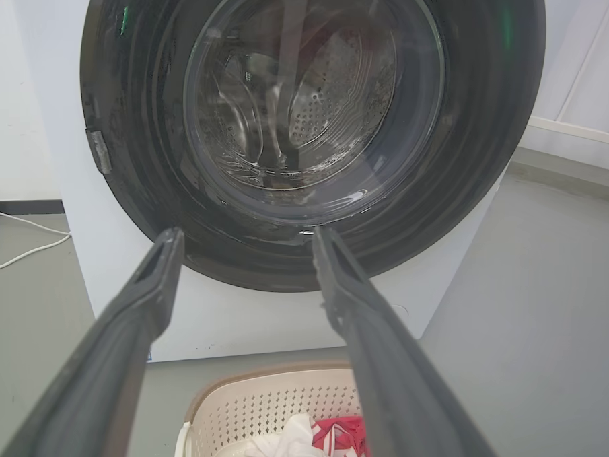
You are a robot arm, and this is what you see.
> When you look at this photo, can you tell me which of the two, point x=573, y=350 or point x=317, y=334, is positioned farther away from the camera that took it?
point x=573, y=350
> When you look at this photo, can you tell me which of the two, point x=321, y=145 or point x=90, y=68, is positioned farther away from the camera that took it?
point x=321, y=145
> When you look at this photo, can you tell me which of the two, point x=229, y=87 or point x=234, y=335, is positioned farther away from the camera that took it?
point x=234, y=335
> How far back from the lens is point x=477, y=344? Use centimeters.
75.5 cm
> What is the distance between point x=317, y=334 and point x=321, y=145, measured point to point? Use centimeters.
36.0 cm
